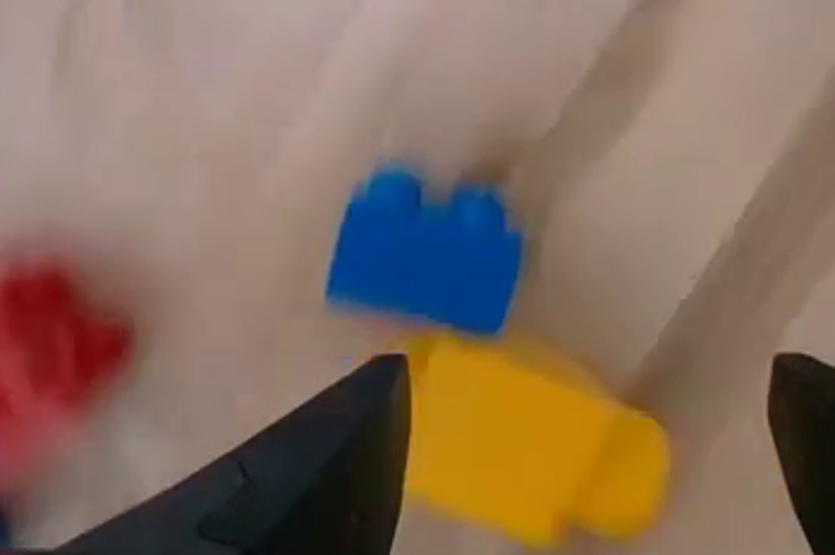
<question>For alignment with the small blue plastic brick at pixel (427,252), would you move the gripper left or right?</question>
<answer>Hmm, left.</answer>
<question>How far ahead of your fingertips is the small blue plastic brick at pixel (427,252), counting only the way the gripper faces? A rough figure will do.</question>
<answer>Around 3 cm to go.</answer>
